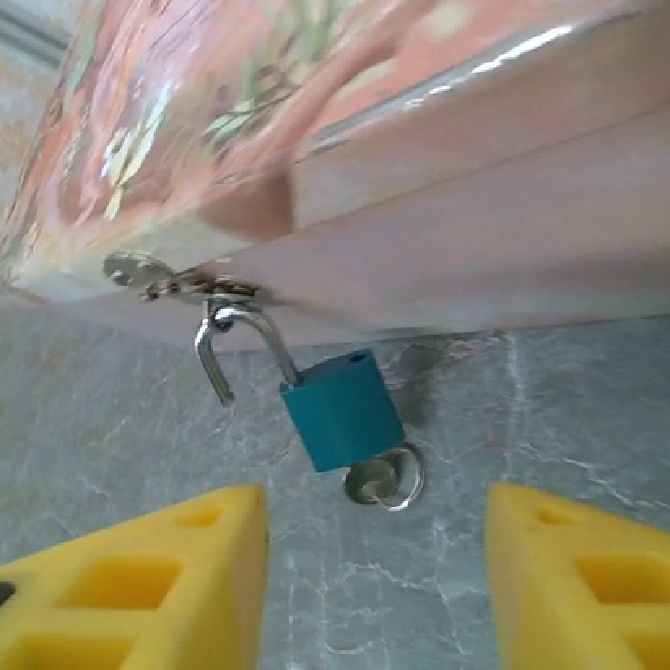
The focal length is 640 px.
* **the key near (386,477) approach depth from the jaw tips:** 0.060 meters
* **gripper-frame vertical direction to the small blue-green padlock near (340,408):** Down
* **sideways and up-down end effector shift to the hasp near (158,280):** Left by 0.047 meters, then up by 0.011 meters
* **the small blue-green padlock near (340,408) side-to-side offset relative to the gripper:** Left by 0.009 meters
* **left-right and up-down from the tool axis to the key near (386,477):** Right by 0.002 meters, then down by 0.050 meters
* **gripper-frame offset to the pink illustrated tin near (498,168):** Right by 0.015 meters, then up by 0.049 meters, then forward by 0.010 meters
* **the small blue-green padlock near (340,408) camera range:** 0.149 meters
